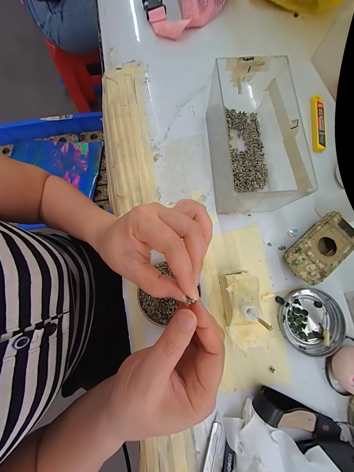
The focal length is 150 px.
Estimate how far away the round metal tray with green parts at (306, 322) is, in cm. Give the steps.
Edges: (278, 322), (345, 322)
Actual size ≈ 8.6 cm
Size in pixels = 345 - 278 = 67 px
Depth = focal length · actual size / size in pixels = 150 · 8.6 / 67 = 19.3 cm
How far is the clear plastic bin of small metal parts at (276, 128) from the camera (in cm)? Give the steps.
Edges: (251, 56), (268, 212)
Actual size ≈ 21.2 cm
Size in pixels = √((268 - 251)² + (212 - 56)²) = 157 px
Depth = focal length · actual size / size in pixels = 150 · 21.2 / 157 = 20.3 cm
